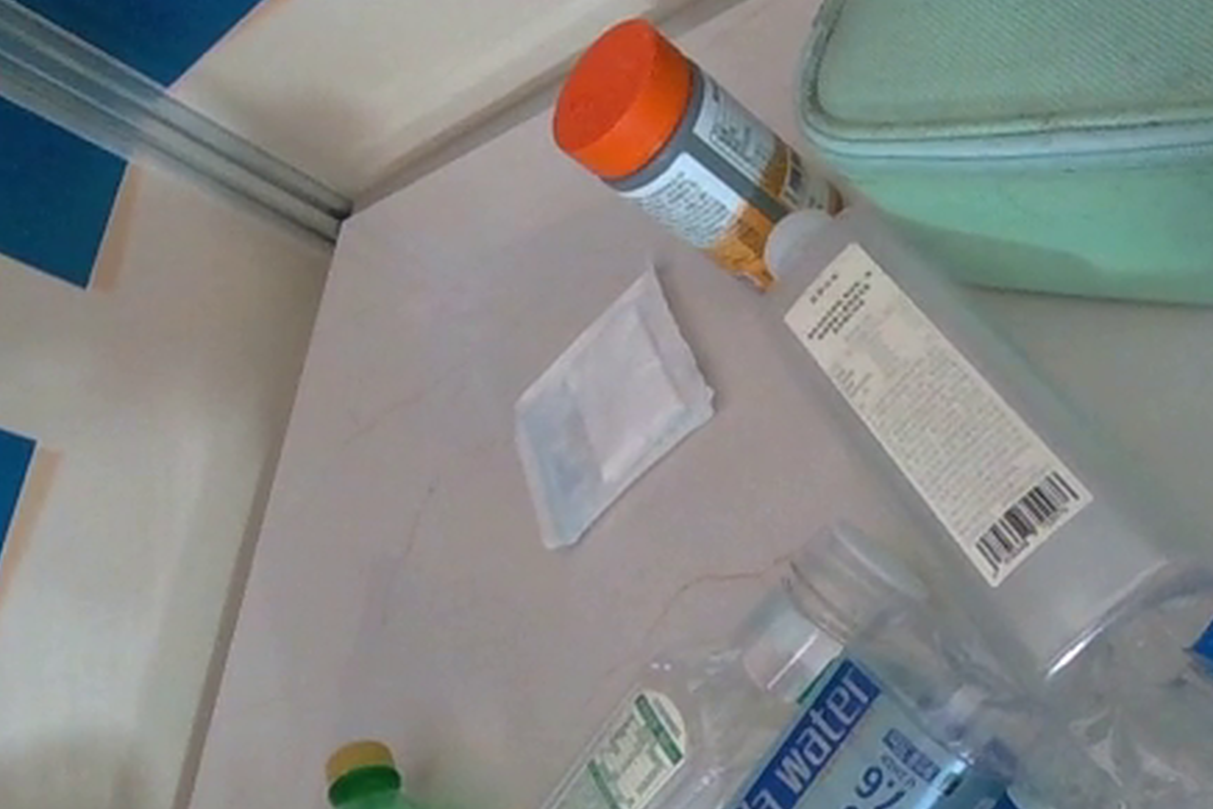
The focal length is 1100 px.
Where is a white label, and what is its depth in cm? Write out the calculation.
Location: (980, 465)
Opposite edges: (888, 448), (976, 368)
Span in pixels = sqrt((976 - 888)^2 + (448 - 368)^2) = 119 px
True span ≈ 3.2 cm
Depth = focal length * true span / span in pixels = 1100 * 3.2 / 119 = 29.6 cm
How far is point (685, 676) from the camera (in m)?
0.338
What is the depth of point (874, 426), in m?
0.311
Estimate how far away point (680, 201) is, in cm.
38.8
